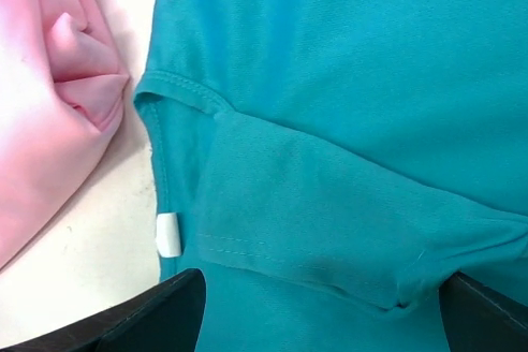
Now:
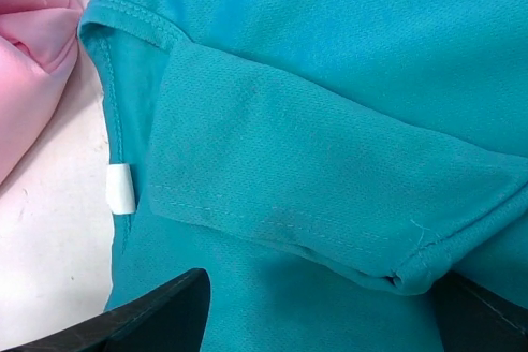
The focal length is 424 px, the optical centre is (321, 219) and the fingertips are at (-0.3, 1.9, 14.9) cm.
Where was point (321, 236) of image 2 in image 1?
[350, 277]
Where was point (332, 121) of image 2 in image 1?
[358, 181]
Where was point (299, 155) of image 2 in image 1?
[330, 208]
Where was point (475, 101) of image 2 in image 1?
[481, 166]
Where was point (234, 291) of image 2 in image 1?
[273, 327]
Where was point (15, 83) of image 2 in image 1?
[73, 139]
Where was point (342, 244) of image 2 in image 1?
[368, 284]
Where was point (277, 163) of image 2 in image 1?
[311, 215]
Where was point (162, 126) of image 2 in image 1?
[212, 184]
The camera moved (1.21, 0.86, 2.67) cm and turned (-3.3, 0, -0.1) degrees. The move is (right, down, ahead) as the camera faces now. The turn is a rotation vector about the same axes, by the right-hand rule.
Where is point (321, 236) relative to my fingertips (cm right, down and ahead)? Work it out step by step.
In image 1: (350, 277)
Lens distortion: small
With the camera's turn undone = (350, 277) rotated by (3.3, 0, 0.1) degrees = (350, 252)
Shift in x = 350 - 321 = 29 px
Pixels from centre = 350 - 321 = 29 px
Depth = (focal length * move right - pixels from centre * move ahead) / shift = (424 * 1.21 - 29 * 2.67) / 29 = (513.04 - 77.43) / 29 = 435.61 / 29 = 15.0 cm
Right of the camera = (x - centre x) * depth / focal length = (321 - 321) * 15.0 / 424 = 0.0 cm
Down from the camera = (y - centre y) * depth / focal length = (236 - 219) * 15.0 / 424 = 0.6 cm
Offset = (right, down, depth) - fingertips = (0.0, 0.6, 15.0) - (-0.3, 1.9, 14.9) = (0.3, -1.3, 0.1) cm
Would the fingertips close on that exact spot? maybe
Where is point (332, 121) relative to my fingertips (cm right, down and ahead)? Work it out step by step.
In image 1: (358, 181)
Lens distortion: small
With the camera's turn undone = (358, 181) rotated by (3.3, 0, 0.1) degrees = (358, 156)
Shift in y = 156 - 121 = 35 px
Pixels from centre = 156 - 219 = -63 px
Depth = (focal length * move down - pixels from centre * move ahead) / shift = (424 * 0.86 - (-63) * 2.67) / 35 = (364.64 - (-168.21)) / 35 = 532.85 / 35 = 15.2 cm
Right of the camera = (x - centre x) * depth / focal length = (332 - 321) * 15.2 / 424 = 0.4 cm
Down from the camera = (y - centre y) * depth / focal length = (121 - 219) * 15.2 / 424 = -3.5 cm
Offset = (right, down, depth) - fingertips = (0.4, -3.5, 15.2) - (-0.3, 1.9, 14.9) = (0.7, -5.4, 0.3) cm
Would the fingertips close on that exact spot? no
